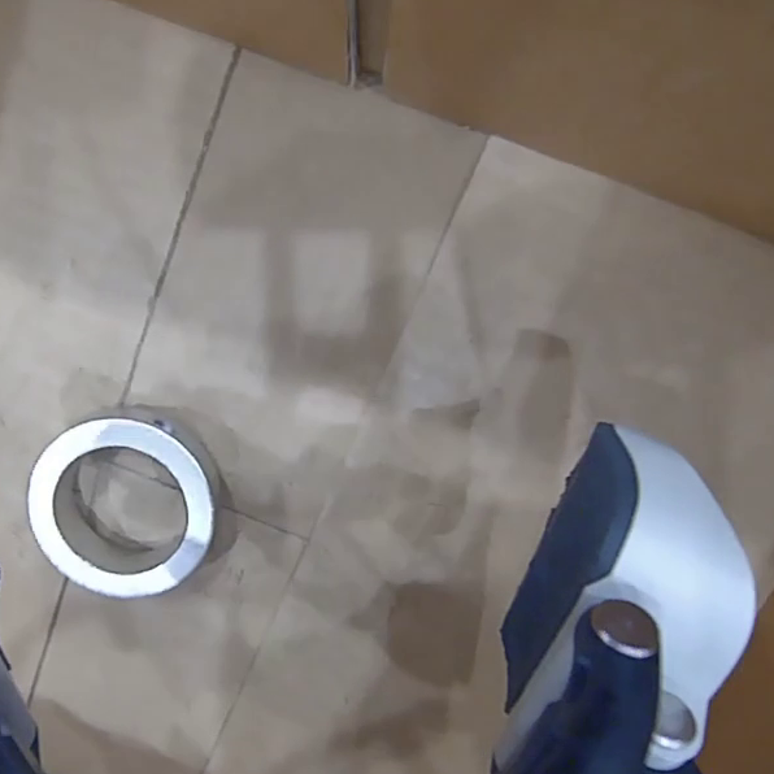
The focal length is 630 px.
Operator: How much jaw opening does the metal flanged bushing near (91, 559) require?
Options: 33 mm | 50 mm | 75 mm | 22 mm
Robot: 50 mm
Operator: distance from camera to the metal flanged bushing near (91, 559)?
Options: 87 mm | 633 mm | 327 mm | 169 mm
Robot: 169 mm
